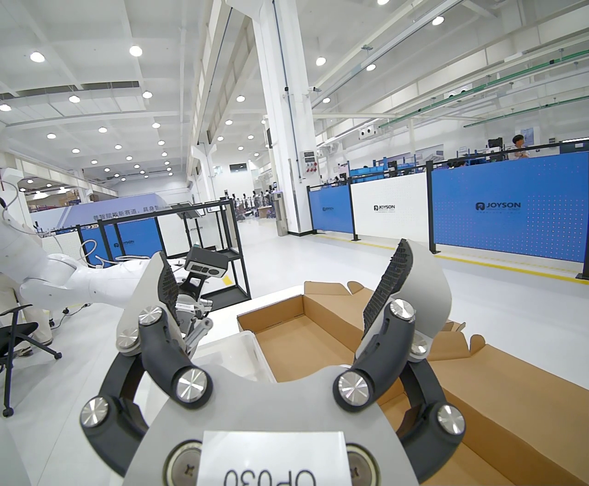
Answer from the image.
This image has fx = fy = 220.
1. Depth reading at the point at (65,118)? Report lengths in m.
3.93 meters
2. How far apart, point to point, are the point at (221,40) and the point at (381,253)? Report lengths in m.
3.62 meters
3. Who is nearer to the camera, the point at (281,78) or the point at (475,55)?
the point at (281,78)
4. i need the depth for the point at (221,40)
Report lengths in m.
3.00 meters
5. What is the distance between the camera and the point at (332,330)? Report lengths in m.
0.57 meters
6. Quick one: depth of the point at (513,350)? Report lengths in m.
1.10 meters
